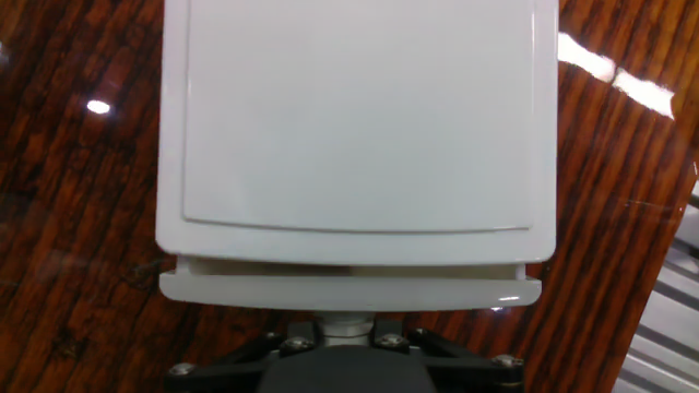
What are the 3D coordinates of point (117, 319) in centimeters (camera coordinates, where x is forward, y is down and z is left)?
(38.9, 10.0, 18.5)

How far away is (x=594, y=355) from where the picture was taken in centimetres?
40.5

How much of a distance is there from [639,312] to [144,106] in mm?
435

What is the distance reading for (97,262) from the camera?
0.390 m

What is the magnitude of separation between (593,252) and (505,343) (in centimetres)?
10.4

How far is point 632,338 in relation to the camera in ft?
1.335

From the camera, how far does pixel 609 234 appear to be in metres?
0.409

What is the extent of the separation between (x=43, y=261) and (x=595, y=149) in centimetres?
45.3

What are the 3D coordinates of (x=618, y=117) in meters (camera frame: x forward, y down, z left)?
(0.412, -0.062, -0.221)

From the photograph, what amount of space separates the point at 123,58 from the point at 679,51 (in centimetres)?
45.7

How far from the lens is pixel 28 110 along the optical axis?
389mm

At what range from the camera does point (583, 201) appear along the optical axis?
40.8cm

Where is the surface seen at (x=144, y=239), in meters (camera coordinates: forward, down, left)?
(0.392, 0.038, 0.165)

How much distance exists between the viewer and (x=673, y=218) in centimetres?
41.1

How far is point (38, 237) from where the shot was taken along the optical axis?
388 millimetres

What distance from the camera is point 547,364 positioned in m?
0.403

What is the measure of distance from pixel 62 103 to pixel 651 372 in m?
0.522

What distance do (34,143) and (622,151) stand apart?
0.473 meters
